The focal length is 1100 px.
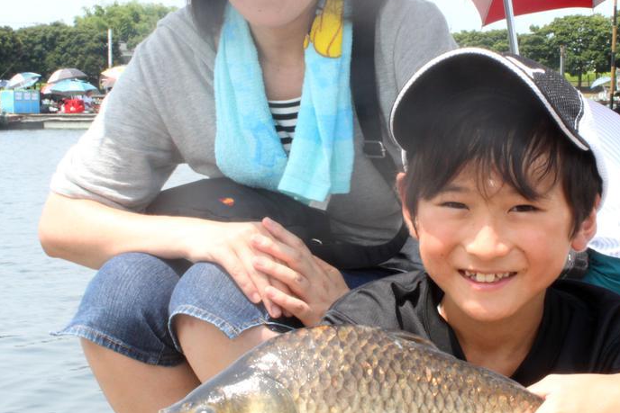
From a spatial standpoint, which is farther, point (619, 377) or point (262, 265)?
point (262, 265)

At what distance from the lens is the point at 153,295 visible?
242cm

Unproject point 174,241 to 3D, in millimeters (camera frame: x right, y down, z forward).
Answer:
(-299, 77, 2471)

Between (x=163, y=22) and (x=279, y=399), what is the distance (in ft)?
4.72

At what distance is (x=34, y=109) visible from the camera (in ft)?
268

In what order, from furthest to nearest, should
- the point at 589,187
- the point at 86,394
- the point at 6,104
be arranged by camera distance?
the point at 6,104, the point at 86,394, the point at 589,187

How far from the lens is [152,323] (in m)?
2.42

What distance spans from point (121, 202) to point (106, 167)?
90 millimetres

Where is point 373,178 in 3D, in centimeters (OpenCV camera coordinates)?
(16, -7, 268)

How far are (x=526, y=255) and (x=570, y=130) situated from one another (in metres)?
0.24

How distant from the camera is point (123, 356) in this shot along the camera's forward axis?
244 cm

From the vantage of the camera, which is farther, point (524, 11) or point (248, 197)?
point (524, 11)

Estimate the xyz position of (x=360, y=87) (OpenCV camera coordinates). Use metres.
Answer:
(0.12, -0.28, 2.60)

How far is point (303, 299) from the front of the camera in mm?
2366

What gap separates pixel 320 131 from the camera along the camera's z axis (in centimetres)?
256

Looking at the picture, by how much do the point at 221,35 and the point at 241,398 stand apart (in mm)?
1344

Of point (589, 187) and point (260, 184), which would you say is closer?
point (589, 187)

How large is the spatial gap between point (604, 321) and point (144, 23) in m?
1.74

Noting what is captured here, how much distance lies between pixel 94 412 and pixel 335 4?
25.9 ft

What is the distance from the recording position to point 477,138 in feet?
6.71

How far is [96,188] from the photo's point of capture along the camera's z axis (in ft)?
8.74

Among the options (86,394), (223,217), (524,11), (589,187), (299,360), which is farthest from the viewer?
(86,394)

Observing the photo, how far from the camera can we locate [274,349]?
1.67 meters
